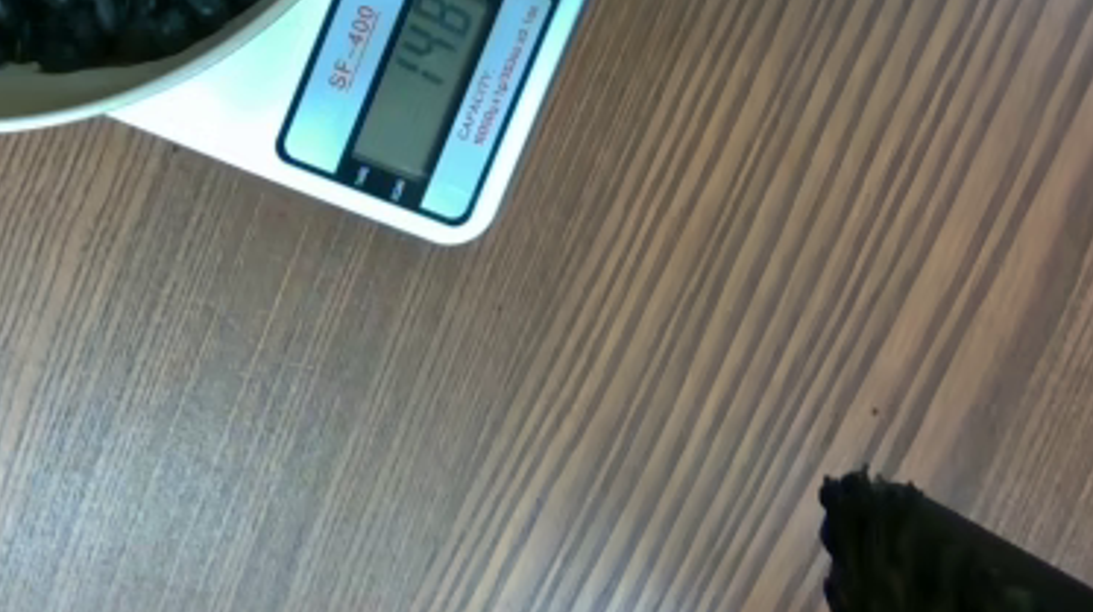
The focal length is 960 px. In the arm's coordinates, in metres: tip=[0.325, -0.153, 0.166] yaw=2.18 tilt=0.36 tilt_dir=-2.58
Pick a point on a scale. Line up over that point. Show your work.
Scale: at (379, 103)
Spot straight below the gripper: (394, 245)
Gap right in the image ≈ -0.004 m
Gap up in the image ≈ 0.041 m
Image right, in the arm's axes = (cos(yaw), sin(yaw)) = (cos(2.18), sin(2.18)) = (-0.572, 0.820)
Image up, in the arm's axes = (-sin(yaw), cos(yaw)) = (-0.820, -0.572)
Move = gap right × image right + gap up × image up = -0.004 × (-0.572, 0.820) + 0.041 × (-0.820, -0.572) = (-0.031, -0.027) m
Goal = tip + move = (0.325, -0.153) + (-0.031, -0.027) = (0.294, -0.180) m
Distance to move = √((-0.031)² + (-0.027)²) = 0.041 m
Lined up already (within 0.02 m)? 0.041 ≥ 0.02, so no
